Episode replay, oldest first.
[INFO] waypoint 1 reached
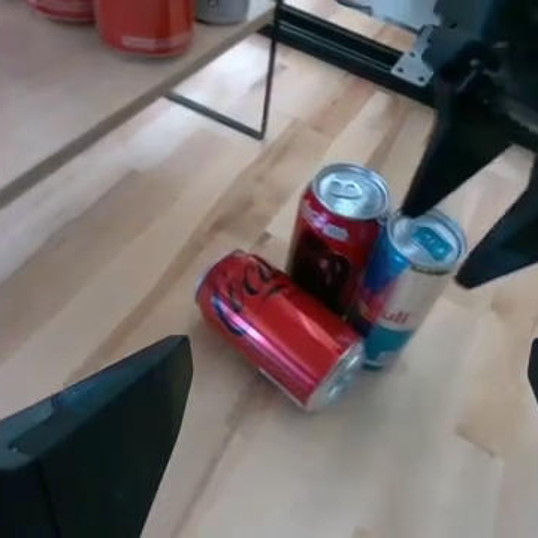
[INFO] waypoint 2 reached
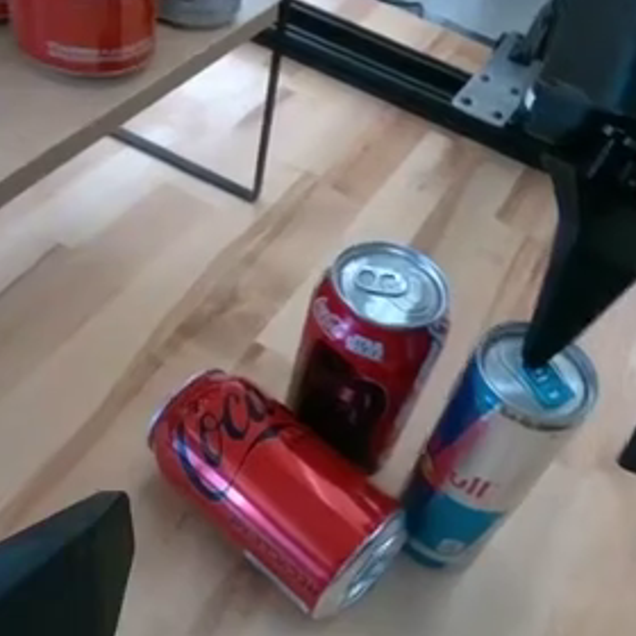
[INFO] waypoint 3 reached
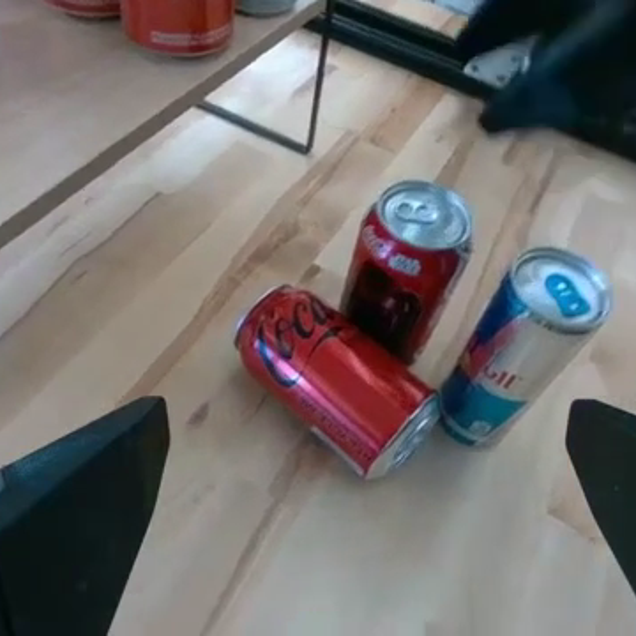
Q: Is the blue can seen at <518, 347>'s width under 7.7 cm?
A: Yes.
